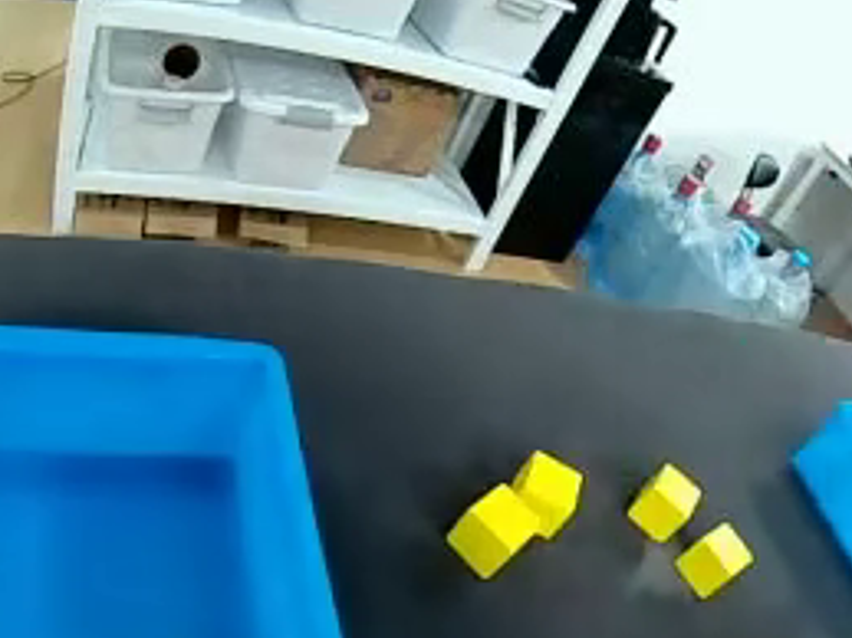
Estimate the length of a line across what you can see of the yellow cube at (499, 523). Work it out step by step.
Physical size ≈ 4.1 cm
Opposite edges: (464, 559), (522, 501)
Apparent size = sqrt((522 - 464)^2 + (559 - 501)^2) = 82 px
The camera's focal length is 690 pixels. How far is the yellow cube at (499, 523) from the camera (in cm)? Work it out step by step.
Distance = focal length * physical size / apparent size = 690 * 4.1 / 82 = 34.5 cm
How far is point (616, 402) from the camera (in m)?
0.492
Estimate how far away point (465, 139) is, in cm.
189.1
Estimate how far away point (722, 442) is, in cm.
51.8
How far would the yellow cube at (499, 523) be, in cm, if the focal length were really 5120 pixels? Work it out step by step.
Distance = focal length * physical size / apparent size = 5120 * 4.1 / 82 = 256.0 cm
